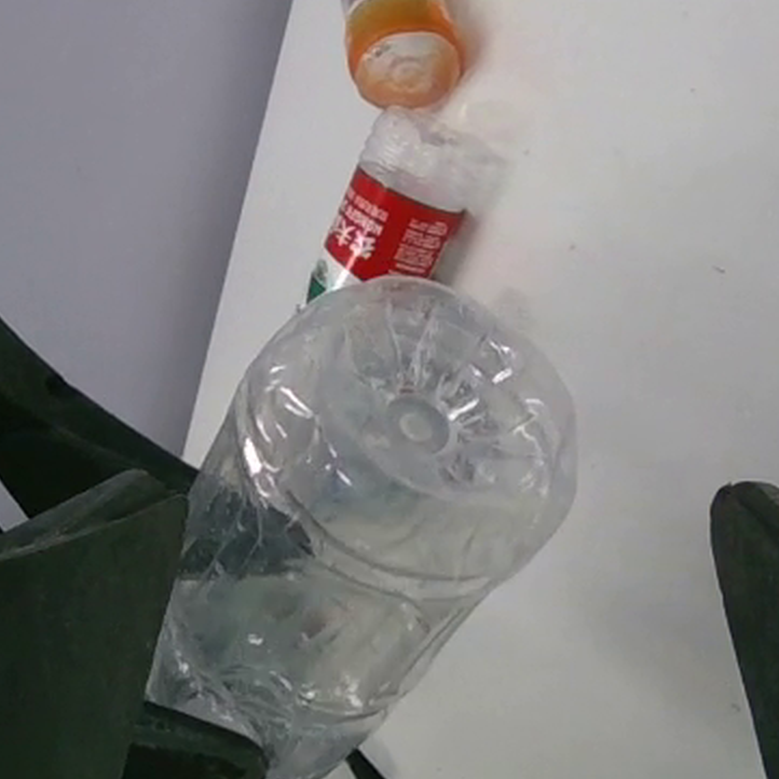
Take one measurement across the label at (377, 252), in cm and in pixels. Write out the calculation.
True span ≈ 6.1 cm
Opposite edges: (329, 231), (431, 276)
Span in the image = √((431 - 329)² + (276 - 231)²) = 111 px
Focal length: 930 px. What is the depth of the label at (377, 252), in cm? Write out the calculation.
Depth = focal length × true span / span in the image = 930 × 6.1 / 111 = 51.1 cm
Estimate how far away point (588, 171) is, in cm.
45.1
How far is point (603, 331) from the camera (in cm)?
42.6
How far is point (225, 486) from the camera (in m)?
0.176
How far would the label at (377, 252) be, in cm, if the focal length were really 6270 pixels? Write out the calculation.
Depth = focal length × true span / span in the image = 6270 × 6.1 / 111 = 344.6 cm
